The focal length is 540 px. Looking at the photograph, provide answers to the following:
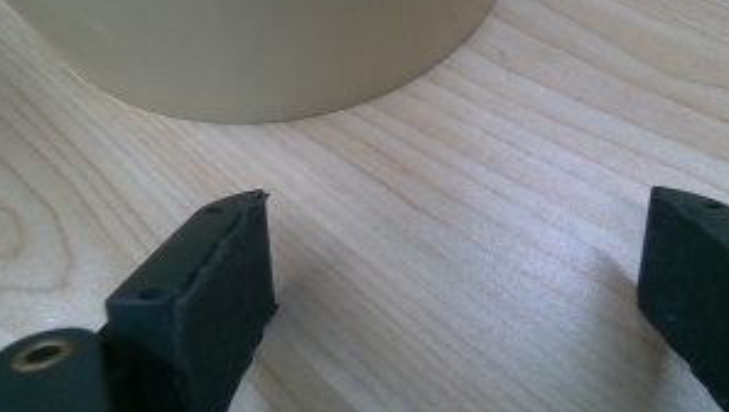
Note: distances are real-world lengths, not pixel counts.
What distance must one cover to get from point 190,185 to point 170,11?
0.04 meters

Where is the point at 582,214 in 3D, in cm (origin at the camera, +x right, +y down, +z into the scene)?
(4.6, 0.2, 10.9)

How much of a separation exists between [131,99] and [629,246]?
0.377 ft

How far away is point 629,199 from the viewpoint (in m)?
0.11

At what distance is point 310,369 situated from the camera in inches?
3.94

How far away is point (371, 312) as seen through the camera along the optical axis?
104mm

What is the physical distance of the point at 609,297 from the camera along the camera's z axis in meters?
0.10

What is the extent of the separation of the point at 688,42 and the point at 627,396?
0.299 feet

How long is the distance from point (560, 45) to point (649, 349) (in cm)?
7.6

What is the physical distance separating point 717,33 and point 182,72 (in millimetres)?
131

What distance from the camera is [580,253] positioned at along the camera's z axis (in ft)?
0.35

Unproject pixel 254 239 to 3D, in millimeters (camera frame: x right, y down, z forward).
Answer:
(-16, 5, 83)

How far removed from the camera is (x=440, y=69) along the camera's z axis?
0.13 metres

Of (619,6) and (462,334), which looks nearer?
(462,334)

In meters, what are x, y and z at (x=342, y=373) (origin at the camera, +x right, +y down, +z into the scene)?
(-0.004, 0.031, 0.099)

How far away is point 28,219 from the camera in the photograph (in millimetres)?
119

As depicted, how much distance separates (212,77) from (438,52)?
52mm

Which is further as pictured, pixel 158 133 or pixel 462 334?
pixel 158 133

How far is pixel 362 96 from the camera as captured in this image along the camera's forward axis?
4.89 inches

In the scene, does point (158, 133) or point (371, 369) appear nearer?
point (371, 369)

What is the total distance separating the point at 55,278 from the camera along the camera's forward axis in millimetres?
112
